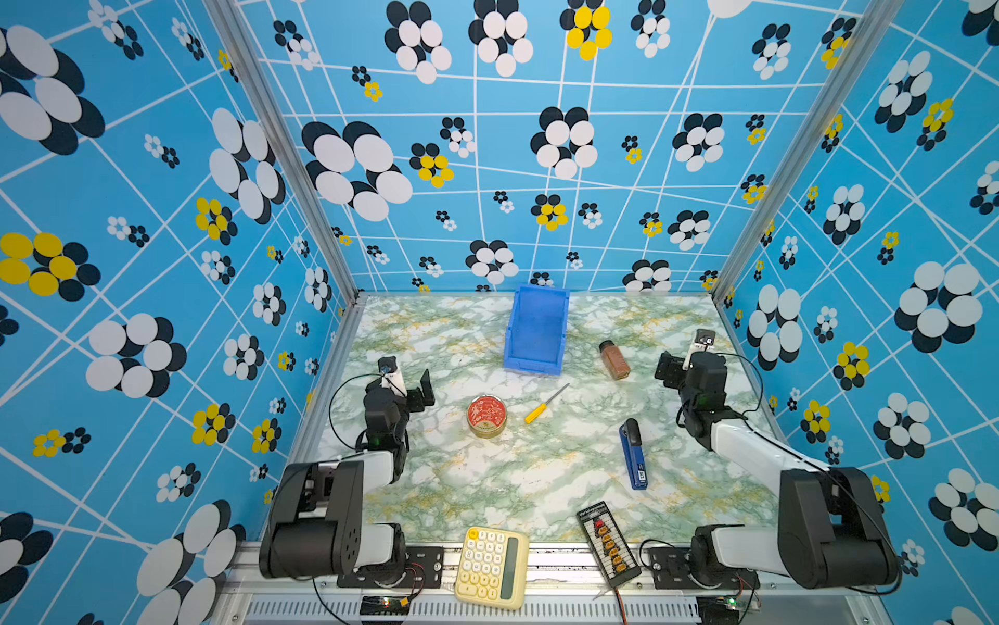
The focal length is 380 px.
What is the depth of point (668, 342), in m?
1.106
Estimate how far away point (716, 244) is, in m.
1.113
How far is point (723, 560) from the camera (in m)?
0.622
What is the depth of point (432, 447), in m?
0.914
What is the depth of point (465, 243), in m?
1.127
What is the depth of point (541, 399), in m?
0.988
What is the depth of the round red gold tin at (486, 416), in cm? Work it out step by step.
Endpoints: (471, 431), (501, 401)
Actual span ~ 10.2 cm
Span in the image = sqrt((501 - 471)**2 + (431 - 401)**2) = 42 px
Depth = focal length * actual span / span in the image = 380 * 10.2 / 42 = 92.3 cm
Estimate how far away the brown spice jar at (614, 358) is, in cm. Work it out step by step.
Endpoints: (603, 340), (625, 377)
Actual span ~ 12.0 cm
Span in the image = sqrt((625 - 603)**2 + (377 - 340)**2) = 43 px
Depth = focal length * actual span / span in the image = 380 * 12.0 / 43 = 106.0 cm
